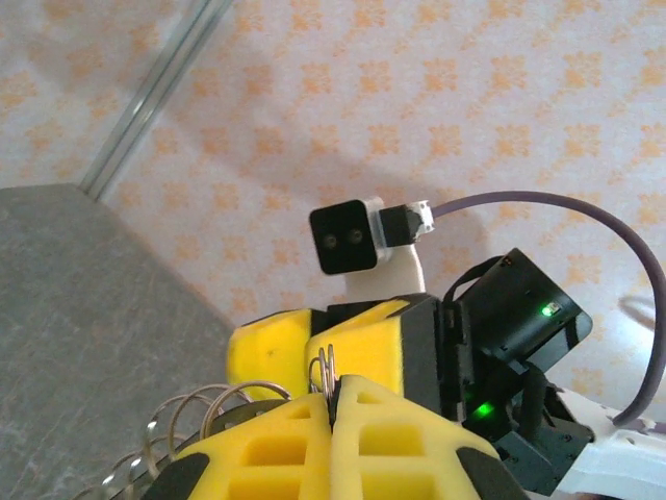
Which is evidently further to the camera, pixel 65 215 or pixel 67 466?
pixel 65 215

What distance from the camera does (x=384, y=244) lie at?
0.772 feet

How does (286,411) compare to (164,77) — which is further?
(164,77)

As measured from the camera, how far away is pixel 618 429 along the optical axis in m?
0.306

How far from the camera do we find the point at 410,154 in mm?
630

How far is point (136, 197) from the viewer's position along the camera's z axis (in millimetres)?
746

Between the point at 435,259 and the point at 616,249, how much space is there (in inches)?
10.26

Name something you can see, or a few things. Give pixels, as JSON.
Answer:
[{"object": "keyring", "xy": [328, 367]}]

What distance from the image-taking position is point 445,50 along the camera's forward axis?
1.929 feet

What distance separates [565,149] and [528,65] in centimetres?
13.1

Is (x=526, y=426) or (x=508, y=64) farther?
(x=508, y=64)

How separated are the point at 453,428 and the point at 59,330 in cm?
53.6

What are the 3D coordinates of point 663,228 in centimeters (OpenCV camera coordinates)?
(47.9, -3.2, 57.9)

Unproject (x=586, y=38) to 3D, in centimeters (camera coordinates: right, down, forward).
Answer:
(34.9, -28.7, 54.7)

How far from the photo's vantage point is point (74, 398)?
17.06 inches

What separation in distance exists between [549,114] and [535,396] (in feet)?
1.511

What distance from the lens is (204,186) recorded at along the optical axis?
0.713 meters

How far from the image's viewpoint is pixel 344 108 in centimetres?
63.5
